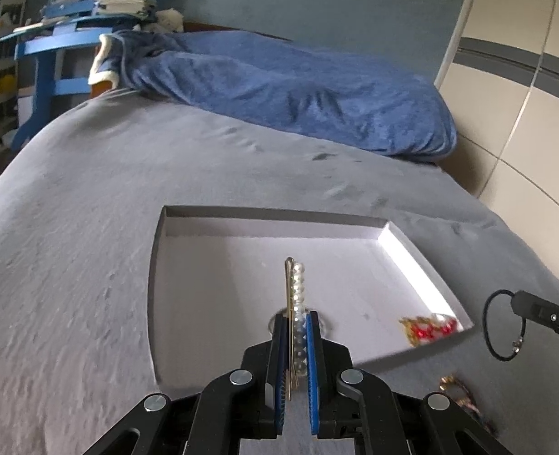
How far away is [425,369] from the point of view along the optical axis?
21.2cm

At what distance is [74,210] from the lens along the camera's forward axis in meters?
0.274

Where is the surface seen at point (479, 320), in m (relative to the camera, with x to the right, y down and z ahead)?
(0.266, 0.118, 0.288)

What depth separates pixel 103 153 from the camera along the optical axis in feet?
1.348

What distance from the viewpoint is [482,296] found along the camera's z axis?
13.25 inches

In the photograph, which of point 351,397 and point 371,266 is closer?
point 351,397

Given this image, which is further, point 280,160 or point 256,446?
point 280,160

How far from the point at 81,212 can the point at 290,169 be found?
37.5 centimetres

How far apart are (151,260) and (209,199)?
0.587ft

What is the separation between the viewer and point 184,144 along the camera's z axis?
1.708 ft

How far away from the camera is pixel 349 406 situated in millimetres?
64

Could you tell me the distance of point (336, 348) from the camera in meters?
0.093

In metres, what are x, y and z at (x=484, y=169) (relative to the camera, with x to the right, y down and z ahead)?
(1.176, -0.371, 1.289)

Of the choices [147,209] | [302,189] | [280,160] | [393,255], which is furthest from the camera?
[280,160]

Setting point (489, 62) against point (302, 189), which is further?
point (489, 62)

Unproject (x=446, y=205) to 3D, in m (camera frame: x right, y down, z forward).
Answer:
(0.442, -0.067, 0.651)

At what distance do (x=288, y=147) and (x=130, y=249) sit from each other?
1.581 ft

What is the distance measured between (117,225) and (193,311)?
148 millimetres

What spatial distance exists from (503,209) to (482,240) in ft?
3.135

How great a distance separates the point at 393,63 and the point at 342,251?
1173 mm

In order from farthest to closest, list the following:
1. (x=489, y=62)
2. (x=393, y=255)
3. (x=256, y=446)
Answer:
(x=489, y=62) → (x=393, y=255) → (x=256, y=446)

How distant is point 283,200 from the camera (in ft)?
1.381

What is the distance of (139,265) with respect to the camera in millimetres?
241
